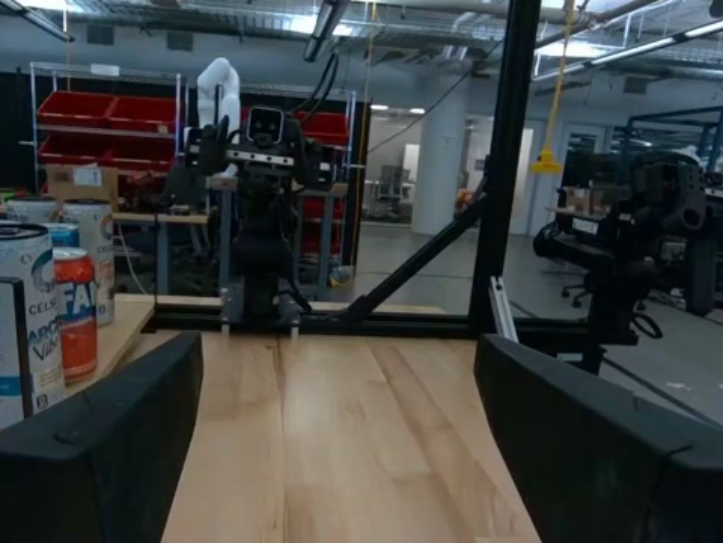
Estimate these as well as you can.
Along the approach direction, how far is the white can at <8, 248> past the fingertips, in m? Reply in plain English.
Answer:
The gripper's remaining advance to be level with the white can at <8, 248> is 0.229 meters.
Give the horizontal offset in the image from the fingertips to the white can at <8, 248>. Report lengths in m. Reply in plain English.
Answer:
The sideways correction needed to align the end effector with the white can at <8, 248> is 0.221 meters left.
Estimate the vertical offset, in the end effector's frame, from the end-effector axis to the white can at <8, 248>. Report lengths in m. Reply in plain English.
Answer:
The up/down move of the end effector in its own frame that lines it up with the white can at <8, 248> is 0.042 meters down.
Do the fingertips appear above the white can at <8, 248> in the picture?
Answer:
No.
